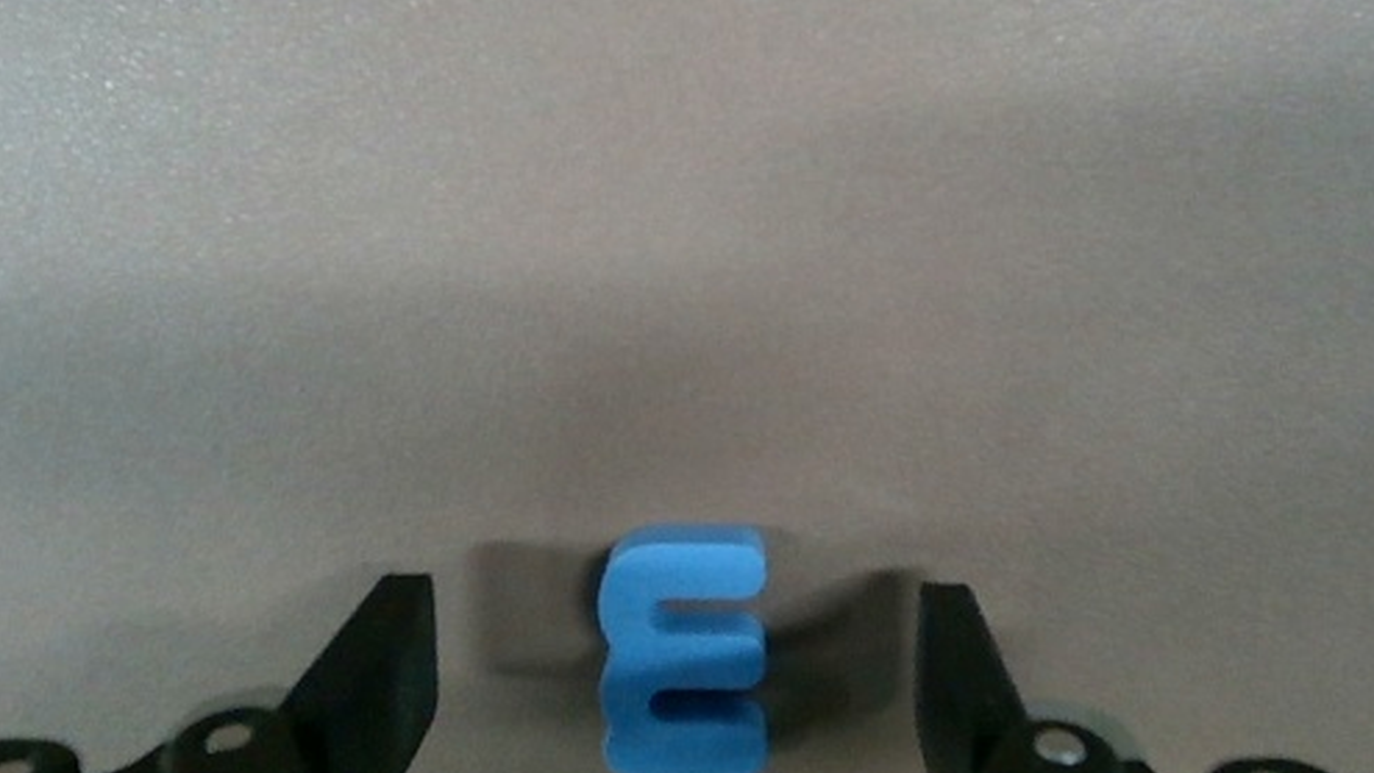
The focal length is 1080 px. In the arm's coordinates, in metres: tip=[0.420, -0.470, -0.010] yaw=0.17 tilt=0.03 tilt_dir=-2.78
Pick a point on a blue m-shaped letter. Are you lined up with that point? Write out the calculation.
Blue m-shaped letter: at (682, 654)
Spot straight below the gripper: (675, 655)
Offset right in the picture ≈ 0.002 m
Offset up in the picture ≈ 0.005 m
Picture right, in the arm's axes = (cos(yaw), sin(yaw)) = (cos(0.17), sin(0.17)) = (0.986, 0.169)
Picture up, in the arm's axes = (-sin(yaw), cos(yaw)) = (-0.169, 0.986)
Move = offset right · picture right + offset up · picture up = 0.002 · (0.986, 0.169) + 0.005 · (-0.169, 0.986) = (0.001, 0.005) m
Goal = tip + move = (0.420, -0.470) + (0.001, 0.005) = (0.421, -0.465) m
Length of the move = √(0.001² + 0.005²) = 0.005 m
Lined up (within 0.02 m)? 0.005 < 0.02, so yes
